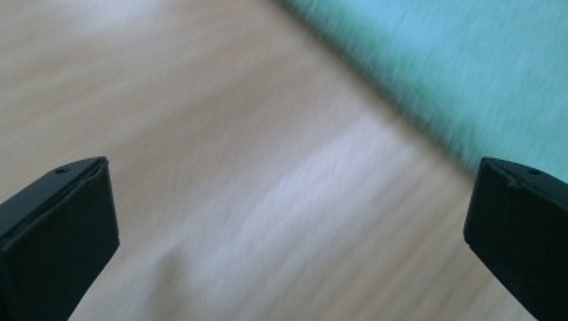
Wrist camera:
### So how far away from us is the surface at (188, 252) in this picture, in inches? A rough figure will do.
5 inches.

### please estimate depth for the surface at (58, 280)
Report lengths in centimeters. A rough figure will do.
6 centimeters.

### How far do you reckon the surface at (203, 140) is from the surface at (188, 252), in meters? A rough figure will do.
0.05 meters.

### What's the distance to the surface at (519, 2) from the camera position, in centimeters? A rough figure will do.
20 centimeters.

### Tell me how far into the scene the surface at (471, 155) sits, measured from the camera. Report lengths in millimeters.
149 millimeters.

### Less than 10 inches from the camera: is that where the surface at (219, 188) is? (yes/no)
Yes.

